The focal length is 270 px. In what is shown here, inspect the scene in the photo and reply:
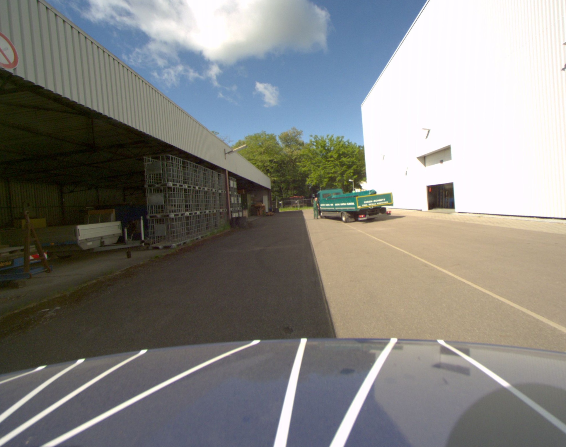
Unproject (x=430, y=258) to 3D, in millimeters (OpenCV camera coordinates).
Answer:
(3948, 934, 6877)

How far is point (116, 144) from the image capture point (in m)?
14.4

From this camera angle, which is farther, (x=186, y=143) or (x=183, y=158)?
(x=183, y=158)

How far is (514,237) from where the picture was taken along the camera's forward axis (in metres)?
8.20

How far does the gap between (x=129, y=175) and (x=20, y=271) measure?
18.3m

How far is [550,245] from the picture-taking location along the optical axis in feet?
21.8

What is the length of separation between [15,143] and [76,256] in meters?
8.03

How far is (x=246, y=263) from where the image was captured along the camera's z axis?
7.80 m

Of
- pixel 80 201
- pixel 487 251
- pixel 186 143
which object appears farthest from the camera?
pixel 80 201

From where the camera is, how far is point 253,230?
16.6m

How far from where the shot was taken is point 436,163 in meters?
18.8

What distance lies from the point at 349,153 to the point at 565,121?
45.1 m

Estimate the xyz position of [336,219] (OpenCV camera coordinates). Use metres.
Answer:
(4.88, -0.40, 23.53)

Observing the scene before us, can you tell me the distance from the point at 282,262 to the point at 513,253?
6.08 meters

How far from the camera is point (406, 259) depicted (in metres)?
7.00

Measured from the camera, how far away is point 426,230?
11633 millimetres

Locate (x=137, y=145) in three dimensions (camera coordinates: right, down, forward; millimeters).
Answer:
(-7395, -4025, 14166)

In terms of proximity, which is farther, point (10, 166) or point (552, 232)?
point (10, 166)

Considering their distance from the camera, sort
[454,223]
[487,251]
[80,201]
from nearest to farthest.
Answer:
1. [487,251]
2. [454,223]
3. [80,201]

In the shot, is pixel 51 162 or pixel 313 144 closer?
pixel 51 162

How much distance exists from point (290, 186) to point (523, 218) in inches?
2300

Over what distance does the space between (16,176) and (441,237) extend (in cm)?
2462

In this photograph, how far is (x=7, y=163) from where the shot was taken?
49.5ft
